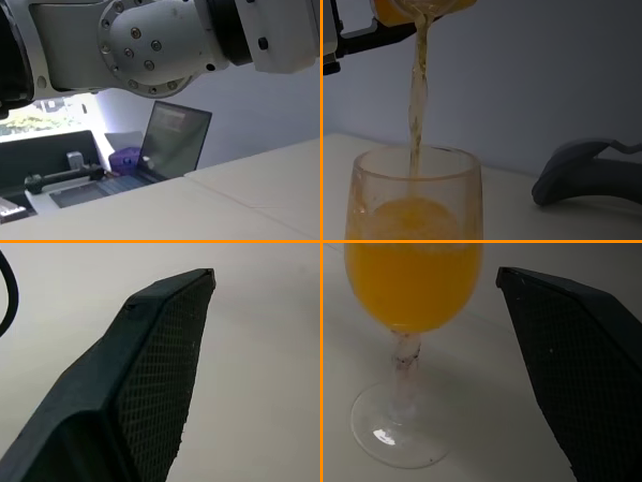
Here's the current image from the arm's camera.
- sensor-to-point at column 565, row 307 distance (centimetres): 7.8
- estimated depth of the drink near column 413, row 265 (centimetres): 18.5
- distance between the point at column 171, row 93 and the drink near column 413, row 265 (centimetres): 17.6
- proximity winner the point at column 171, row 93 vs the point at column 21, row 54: point at column 21, row 54
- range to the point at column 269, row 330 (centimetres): 34.7
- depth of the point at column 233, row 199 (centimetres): 61.6
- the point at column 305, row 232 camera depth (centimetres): 50.4
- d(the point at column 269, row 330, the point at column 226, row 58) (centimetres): 20.8
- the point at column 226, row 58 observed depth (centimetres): 23.8
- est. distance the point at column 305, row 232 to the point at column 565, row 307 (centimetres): 43.1
